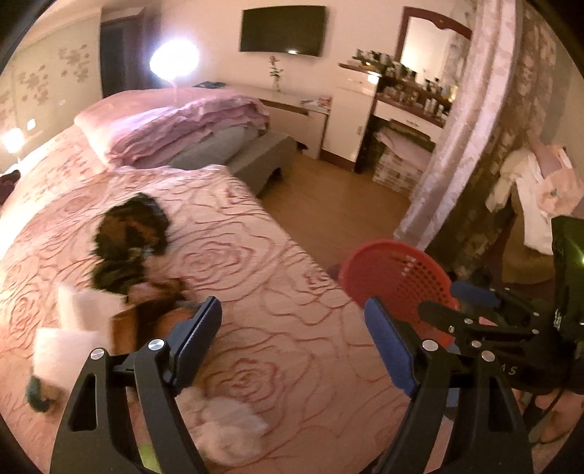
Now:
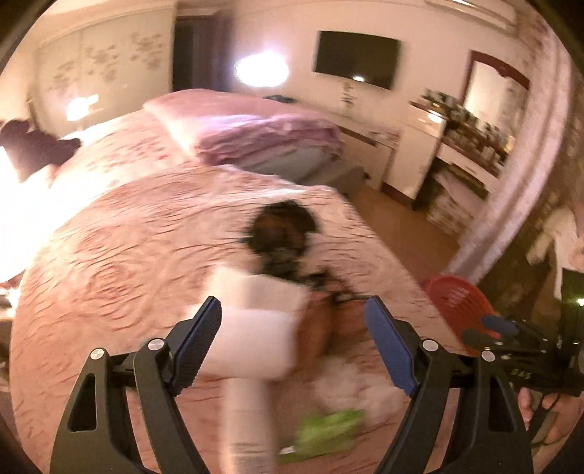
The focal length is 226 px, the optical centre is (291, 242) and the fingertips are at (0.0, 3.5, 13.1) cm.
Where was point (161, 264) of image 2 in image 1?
[49, 289]
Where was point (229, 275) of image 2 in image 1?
[63, 294]
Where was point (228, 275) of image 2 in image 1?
[63, 294]
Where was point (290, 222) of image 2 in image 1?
[137, 220]
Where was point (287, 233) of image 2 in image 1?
[138, 232]
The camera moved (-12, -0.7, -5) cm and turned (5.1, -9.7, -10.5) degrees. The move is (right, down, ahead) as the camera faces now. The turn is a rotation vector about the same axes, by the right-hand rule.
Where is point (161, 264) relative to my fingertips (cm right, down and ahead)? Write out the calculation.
Match in image 1: (49, 289)
Lens distortion: too large to triangulate
Estimated depth ≈ 24.6 cm
Right of the camera ≈ -16.2 cm
Down from the camera ≈ 2.7 cm
From the fingertips = (right, down, depth) - fingertips = (-16.2, 2.7, 24.6) - (0.0, 3.5, 13.1) = (-16.2, -0.8, 11.5) cm
Between the fingers? no
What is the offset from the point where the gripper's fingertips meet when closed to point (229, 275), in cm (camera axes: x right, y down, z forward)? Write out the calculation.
Match in image 1: (63, 294)
Lens distortion: too large to triangulate
Estimated depth ≈ 18.5 cm
Right of the camera ≈ -5.3 cm
Down from the camera ≈ 2.8 cm
From the fingertips = (right, down, depth) - fingertips = (-5.3, 2.8, 18.5) - (0.0, 3.5, 13.1) = (-5.3, -0.7, 5.4) cm
Between the fingers? no
